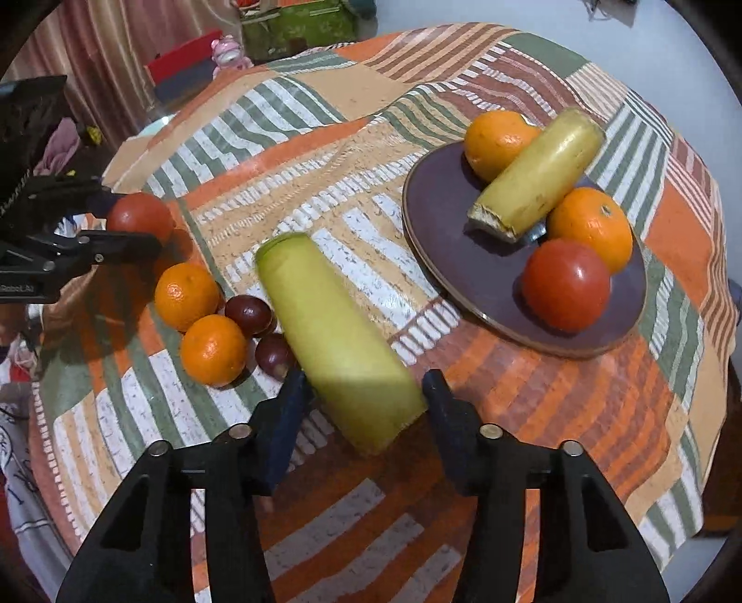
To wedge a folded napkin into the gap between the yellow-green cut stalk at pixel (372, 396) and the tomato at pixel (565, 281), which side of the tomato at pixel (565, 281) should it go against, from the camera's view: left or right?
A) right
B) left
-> B) left
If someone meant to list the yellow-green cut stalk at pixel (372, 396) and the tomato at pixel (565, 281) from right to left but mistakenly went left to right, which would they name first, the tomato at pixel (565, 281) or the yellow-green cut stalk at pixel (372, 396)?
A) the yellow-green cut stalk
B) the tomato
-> A) the yellow-green cut stalk
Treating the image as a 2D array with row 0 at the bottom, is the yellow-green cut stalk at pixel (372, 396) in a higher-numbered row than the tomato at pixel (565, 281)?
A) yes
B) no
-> B) no
